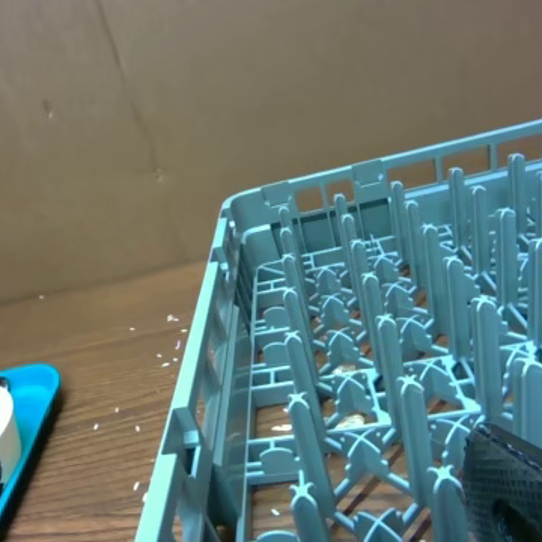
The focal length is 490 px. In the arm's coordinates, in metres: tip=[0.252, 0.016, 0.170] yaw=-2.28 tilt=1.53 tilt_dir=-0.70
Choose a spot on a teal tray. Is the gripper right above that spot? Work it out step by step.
Teal tray: at (33, 378)
Spot straight below the gripper: below the picture
Gap right in the picture ≈ -0.246 m
Gap up in the picture ≈ 0.304 m
Picture right, in the arm's axes = (cos(yaw), sin(yaw)) = (cos(-2.28), sin(-2.28)) = (-0.651, -0.759)
Picture up, in the arm's axes = (-sin(yaw), cos(yaw)) = (0.759, -0.651)
Move = gap right · picture right + gap up · picture up = -0.246 · (-0.651, -0.759) + 0.304 · (0.759, -0.651) = (0.391, -0.011) m
New position = tip + move = (0.252, 0.016) + (0.391, -0.011) = (0.643, 0.005) m
Distance to move = √(0.391² + (-0.011)²) = 0.391 m
Lined up (within 0.02 m)? 0.391 ≥ 0.02, so no
